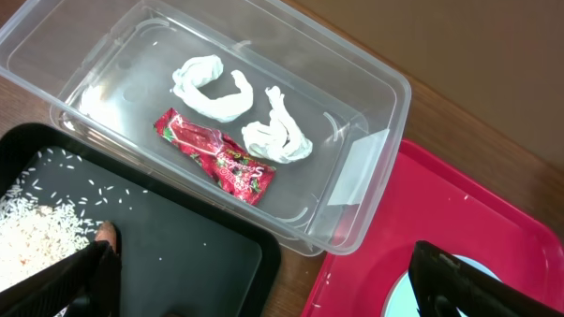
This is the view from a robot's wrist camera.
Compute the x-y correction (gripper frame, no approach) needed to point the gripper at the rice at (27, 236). Left by 8.5in, then down by 4.7in
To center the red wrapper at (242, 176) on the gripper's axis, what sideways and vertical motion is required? Left by 0.9in, then down by 3.7in
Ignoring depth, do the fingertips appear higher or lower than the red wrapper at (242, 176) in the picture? Lower
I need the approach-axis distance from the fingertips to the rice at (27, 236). Approximately 5.6in
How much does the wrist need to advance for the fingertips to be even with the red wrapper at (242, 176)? Approximately 8.1in
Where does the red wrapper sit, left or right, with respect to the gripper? Left
